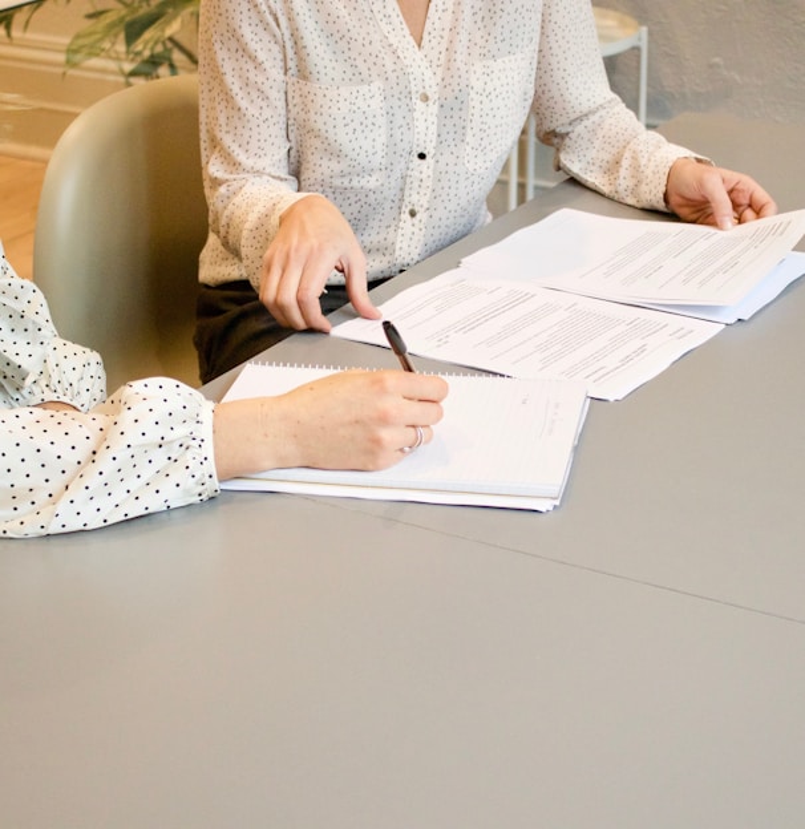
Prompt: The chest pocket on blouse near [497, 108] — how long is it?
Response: 0.13 m

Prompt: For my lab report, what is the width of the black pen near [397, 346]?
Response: 0.01 m

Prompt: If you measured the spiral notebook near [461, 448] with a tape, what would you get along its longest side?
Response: 0.27 m

